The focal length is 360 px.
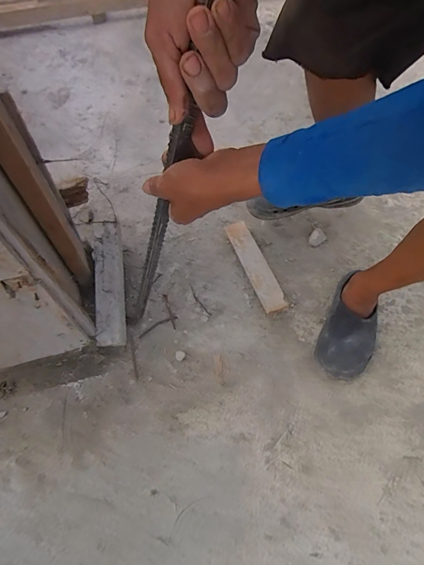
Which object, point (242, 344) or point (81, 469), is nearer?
point (81, 469)

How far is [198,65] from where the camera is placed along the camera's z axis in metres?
0.265

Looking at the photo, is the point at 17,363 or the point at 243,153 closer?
the point at 243,153

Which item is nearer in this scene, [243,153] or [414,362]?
[243,153]

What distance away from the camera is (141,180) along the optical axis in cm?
101.2

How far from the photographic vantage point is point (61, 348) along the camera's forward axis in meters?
0.732

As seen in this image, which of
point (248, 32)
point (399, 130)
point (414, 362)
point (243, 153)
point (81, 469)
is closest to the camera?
point (399, 130)

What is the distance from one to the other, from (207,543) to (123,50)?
161.8 cm

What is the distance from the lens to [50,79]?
130.7cm

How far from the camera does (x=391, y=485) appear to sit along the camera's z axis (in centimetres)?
65.6

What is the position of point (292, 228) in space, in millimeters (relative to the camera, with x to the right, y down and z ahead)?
(212, -144, 941)

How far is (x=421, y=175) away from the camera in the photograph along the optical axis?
0.738 feet

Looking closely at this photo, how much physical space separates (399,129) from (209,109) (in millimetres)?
145

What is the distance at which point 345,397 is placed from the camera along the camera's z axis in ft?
2.429

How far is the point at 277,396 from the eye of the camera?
73.3cm

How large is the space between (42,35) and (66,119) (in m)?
0.613

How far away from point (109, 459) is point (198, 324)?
32.4cm

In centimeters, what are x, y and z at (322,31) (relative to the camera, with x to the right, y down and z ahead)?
(13.1, -29.8, 42.1)

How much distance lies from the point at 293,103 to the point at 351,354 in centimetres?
83.7

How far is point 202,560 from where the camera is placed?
1.964 feet

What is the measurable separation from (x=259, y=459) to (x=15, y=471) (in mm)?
461

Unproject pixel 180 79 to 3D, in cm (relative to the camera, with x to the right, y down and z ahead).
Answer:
(-2.5, -15.9, 27.7)

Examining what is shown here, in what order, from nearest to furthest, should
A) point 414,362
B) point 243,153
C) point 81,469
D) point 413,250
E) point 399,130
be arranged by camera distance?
point 399,130
point 243,153
point 413,250
point 81,469
point 414,362
